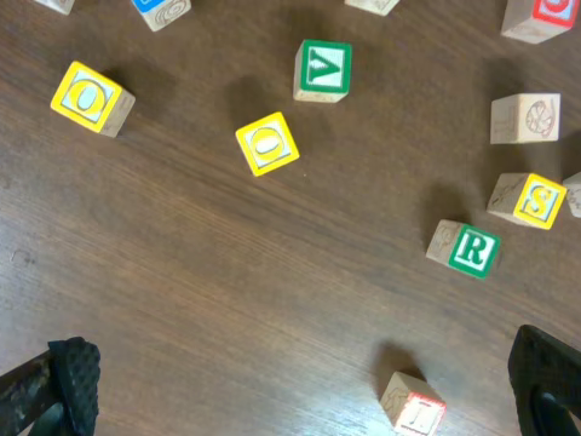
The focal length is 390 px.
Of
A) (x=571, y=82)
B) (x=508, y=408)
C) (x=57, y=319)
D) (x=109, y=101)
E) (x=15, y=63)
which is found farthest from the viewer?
(x=508, y=408)

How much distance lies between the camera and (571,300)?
1.007ft

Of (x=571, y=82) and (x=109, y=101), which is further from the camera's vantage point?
(x=571, y=82)

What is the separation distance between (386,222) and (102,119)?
0.20 metres

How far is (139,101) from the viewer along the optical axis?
0.841ft

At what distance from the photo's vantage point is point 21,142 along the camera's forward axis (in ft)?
0.82

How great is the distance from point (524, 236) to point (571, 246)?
42 mm

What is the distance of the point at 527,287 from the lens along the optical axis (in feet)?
0.99

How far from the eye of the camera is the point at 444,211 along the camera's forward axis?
28.8 cm

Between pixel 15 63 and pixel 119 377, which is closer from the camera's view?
pixel 15 63

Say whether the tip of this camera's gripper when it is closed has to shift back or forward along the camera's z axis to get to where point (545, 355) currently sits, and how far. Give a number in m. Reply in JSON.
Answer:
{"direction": "back", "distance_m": 0.019}

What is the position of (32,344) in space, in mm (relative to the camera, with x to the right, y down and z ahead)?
(-176, 86, 266)

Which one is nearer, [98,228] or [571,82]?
[98,228]

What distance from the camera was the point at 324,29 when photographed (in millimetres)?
265

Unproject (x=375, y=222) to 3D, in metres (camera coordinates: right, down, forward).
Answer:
(0.061, 0.003, 0.283)

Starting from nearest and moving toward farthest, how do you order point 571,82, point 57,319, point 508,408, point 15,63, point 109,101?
point 109,101
point 15,63
point 57,319
point 571,82
point 508,408

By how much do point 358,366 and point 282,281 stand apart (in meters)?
0.09

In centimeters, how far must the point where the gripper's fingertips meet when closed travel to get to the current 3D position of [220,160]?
19.2

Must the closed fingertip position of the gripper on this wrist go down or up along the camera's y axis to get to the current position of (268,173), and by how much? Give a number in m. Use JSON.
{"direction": "up", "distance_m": 0.064}

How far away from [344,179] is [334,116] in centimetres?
4.4

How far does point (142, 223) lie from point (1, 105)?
0.11 m

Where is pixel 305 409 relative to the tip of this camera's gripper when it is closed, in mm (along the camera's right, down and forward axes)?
(12, 110, 198)

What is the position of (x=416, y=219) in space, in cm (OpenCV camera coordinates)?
(9.2, 0.1, 28.6)

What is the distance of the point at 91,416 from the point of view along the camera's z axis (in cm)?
8.7

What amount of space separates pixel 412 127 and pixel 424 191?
4.7cm

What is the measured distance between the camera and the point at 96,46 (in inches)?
9.84

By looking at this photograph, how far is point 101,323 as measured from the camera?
0.27m
